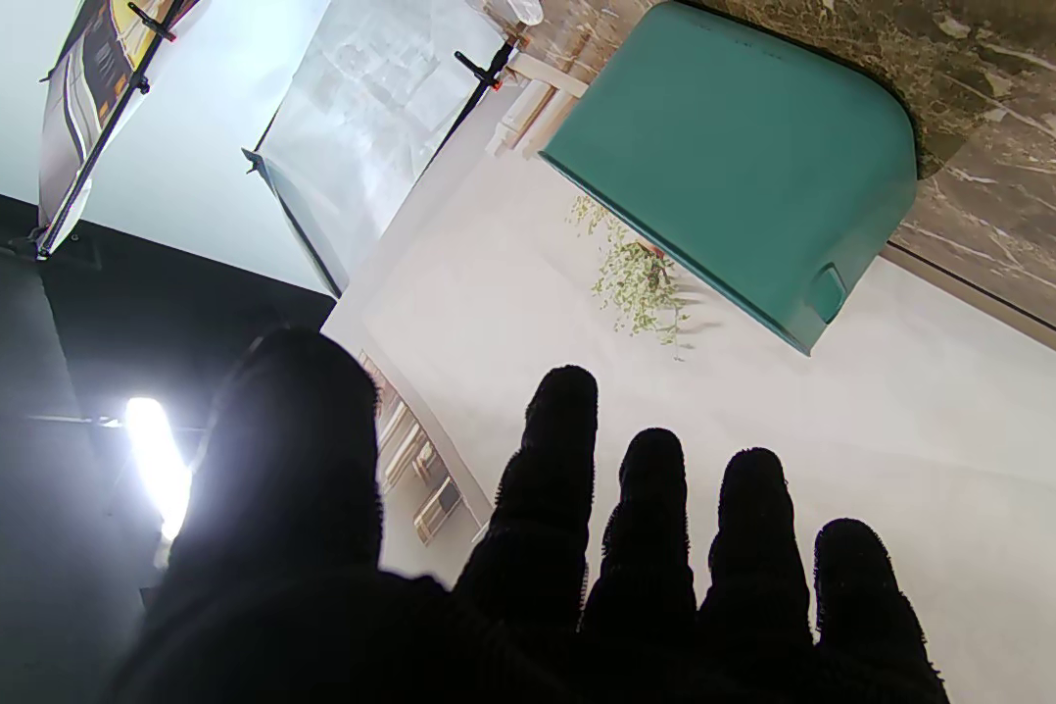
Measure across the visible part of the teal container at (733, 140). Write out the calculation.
Physical size ≈ 14.3 cm
Edge pixels: (671, 257), (818, 55)
Size in the image = √((818 − 671)² + (257 − 55)²) = 250 px
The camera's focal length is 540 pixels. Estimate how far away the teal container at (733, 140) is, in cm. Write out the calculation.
Distance = focal length × physical size ÷ size in the image = 540 × 14.3 ÷ 250 = 30.9 cm
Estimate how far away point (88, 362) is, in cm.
276.9
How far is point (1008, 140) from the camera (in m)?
0.273
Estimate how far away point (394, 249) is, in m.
1.260
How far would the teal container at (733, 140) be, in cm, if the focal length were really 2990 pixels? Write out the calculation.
Distance = focal length × physical size ÷ size in the image = 2990 × 14.3 ÷ 250 = 171.0 cm
